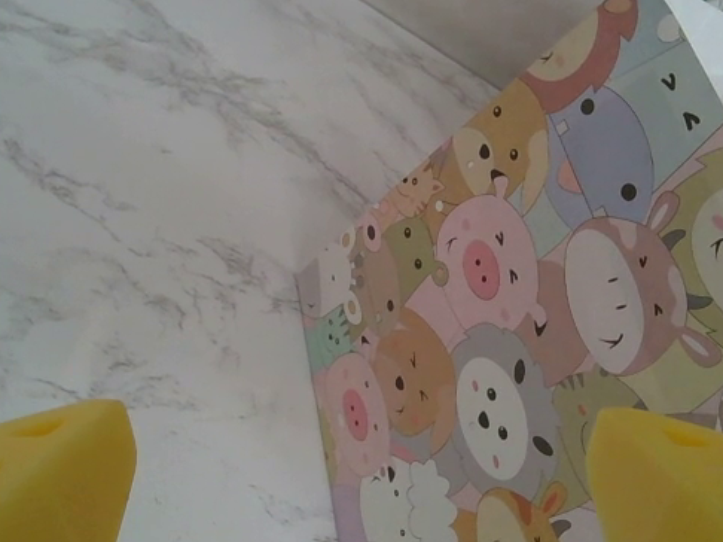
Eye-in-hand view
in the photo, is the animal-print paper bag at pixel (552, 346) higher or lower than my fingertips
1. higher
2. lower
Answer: 1.
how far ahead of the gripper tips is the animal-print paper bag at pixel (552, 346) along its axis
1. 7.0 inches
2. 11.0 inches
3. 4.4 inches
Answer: 3.
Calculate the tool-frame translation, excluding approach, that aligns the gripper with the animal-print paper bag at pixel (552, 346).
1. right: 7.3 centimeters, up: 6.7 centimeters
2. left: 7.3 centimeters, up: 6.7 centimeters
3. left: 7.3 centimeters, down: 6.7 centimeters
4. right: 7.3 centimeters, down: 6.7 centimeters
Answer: 4.
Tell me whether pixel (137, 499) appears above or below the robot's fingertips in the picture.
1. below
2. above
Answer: 1.
